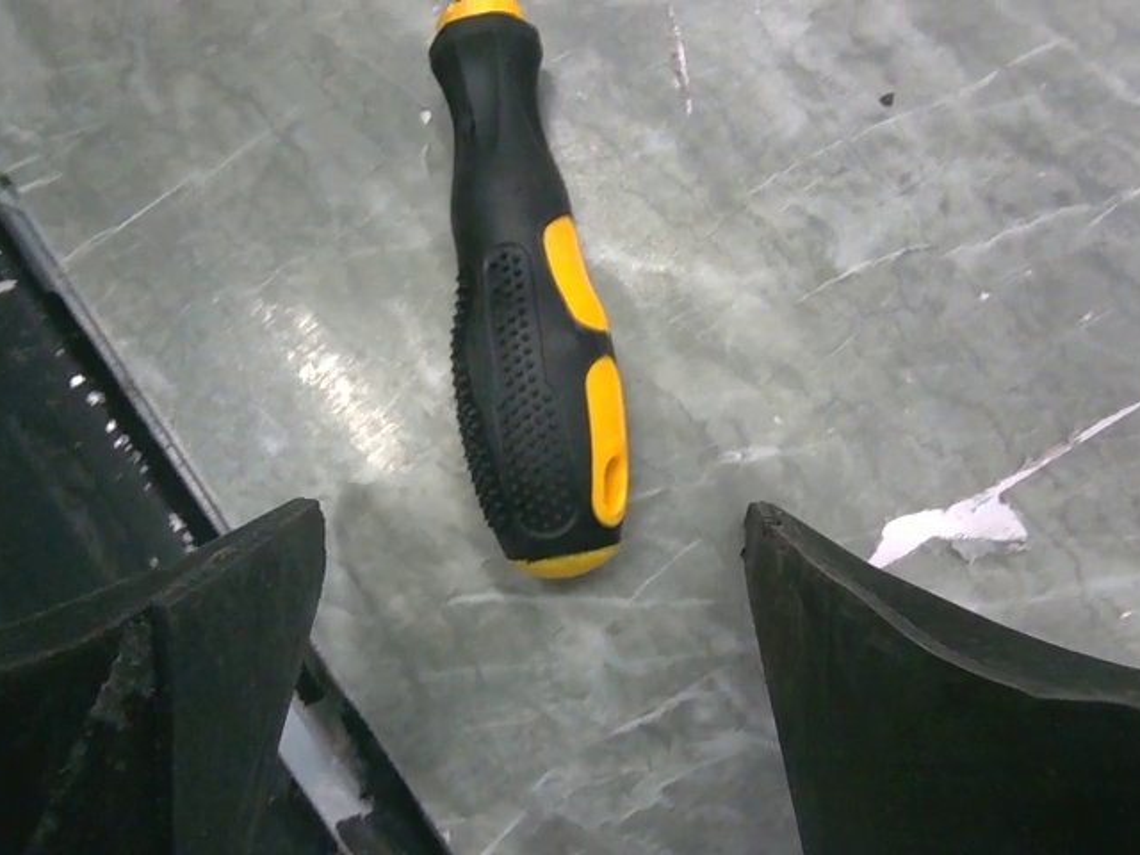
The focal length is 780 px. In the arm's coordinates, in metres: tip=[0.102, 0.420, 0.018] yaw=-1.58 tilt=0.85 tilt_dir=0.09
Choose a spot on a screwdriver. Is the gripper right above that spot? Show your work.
Screwdriver: at (538, 392)
Spot straight below the gripper: (531, 520)
Gap right in the picture ≈ 0.004 m
Gap up in the picture ≈ 0.025 m
Picture right, in the arm's axes = (cos(yaw), sin(yaw)) = (cos(-1.58), sin(-1.58)) = (-0.009, -1.000)
Picture up, in the arm's axes = (-sin(yaw), cos(yaw)) = (1.000, -0.009)
Move = gap right × picture right + gap up × picture up = 0.004 × (-0.009, -1.000) + 0.025 × (1.000, -0.009) = (0.025, -0.004) m
Goal = tip + move = (0.102, 0.420) + (0.025, -0.004) = (0.127, 0.416) m
Distance to move = √(0.025² + (-0.004)²) = 0.025 m
Lined up (within 0.02 m)? 0.025 ≥ 0.02, so no
